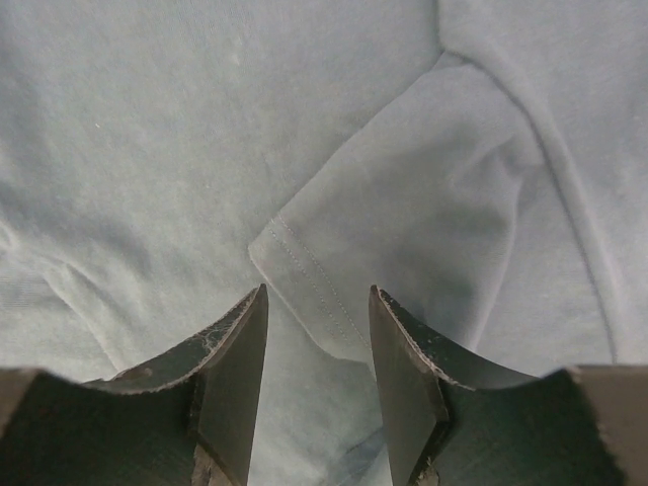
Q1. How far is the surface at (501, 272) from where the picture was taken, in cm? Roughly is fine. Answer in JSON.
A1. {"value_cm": 16}

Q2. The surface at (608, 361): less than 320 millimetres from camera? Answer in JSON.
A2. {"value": true}

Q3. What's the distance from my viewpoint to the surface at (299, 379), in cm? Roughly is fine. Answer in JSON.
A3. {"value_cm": 19}

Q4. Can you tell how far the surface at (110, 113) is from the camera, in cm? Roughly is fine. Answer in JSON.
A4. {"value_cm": 15}

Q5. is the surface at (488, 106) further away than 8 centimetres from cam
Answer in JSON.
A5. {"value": true}

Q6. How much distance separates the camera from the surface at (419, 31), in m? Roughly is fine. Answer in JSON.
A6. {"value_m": 0.15}

